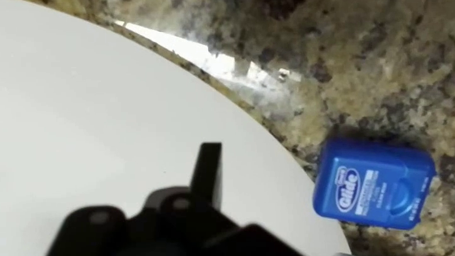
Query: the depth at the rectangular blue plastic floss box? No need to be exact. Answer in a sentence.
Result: The camera is separated from the rectangular blue plastic floss box by 21 cm.
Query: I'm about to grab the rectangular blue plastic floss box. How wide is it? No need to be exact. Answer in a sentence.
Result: In reality, the rectangular blue plastic floss box is 5 cm wide.
